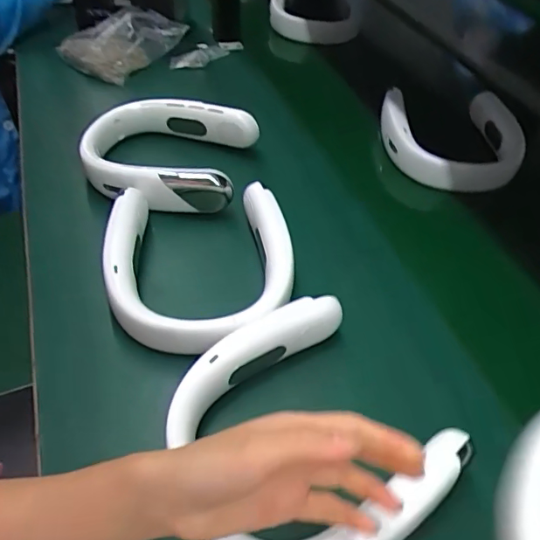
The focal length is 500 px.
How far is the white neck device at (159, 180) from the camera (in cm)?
61.9
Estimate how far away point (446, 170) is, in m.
0.676
